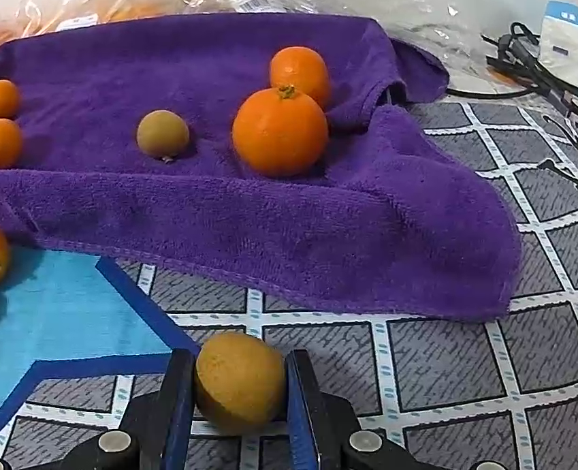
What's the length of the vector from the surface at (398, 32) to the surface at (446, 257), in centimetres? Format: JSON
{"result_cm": 26.5}

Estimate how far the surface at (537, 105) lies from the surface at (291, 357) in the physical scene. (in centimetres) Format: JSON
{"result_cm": 26.5}

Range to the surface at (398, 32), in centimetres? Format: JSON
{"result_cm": 32.3}

